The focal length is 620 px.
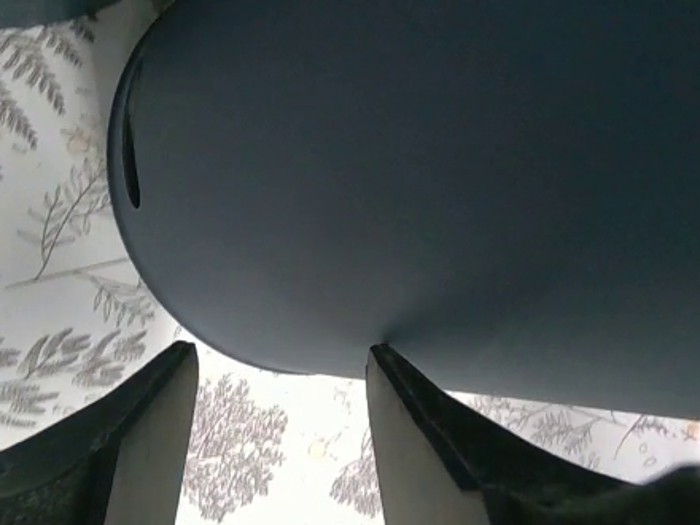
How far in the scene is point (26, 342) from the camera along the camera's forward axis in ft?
0.749

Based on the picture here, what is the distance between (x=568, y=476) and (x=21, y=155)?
230mm

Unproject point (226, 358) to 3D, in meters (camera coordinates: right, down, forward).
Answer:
(-0.055, 0.042, 0.268)

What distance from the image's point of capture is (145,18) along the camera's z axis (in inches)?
10.12

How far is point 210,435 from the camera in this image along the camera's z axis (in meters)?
0.263

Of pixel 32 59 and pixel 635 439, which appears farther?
pixel 635 439

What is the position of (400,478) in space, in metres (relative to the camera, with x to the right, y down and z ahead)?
(0.008, 0.037, 0.106)

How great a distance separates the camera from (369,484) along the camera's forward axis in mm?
301

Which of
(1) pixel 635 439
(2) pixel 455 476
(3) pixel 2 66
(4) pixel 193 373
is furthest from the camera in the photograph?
(1) pixel 635 439

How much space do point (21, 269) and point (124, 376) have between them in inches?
2.31

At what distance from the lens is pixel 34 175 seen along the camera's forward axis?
0.764 feet

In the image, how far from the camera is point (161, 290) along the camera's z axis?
247mm

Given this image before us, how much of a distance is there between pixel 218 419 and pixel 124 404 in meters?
0.174

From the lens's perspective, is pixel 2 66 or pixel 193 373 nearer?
pixel 193 373

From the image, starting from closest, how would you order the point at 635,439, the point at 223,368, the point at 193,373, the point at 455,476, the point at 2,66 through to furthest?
the point at 455,476 → the point at 193,373 → the point at 2,66 → the point at 223,368 → the point at 635,439

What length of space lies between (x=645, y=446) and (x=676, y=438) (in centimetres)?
3.1

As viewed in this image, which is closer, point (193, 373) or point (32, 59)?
point (193, 373)

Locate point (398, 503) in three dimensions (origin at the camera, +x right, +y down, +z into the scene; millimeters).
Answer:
(8, 42, 109)

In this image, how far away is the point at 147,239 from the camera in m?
0.236

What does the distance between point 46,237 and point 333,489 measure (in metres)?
0.172

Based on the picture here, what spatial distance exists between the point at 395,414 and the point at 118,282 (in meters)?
0.173

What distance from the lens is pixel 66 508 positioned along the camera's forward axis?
0.061m

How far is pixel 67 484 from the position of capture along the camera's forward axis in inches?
2.57
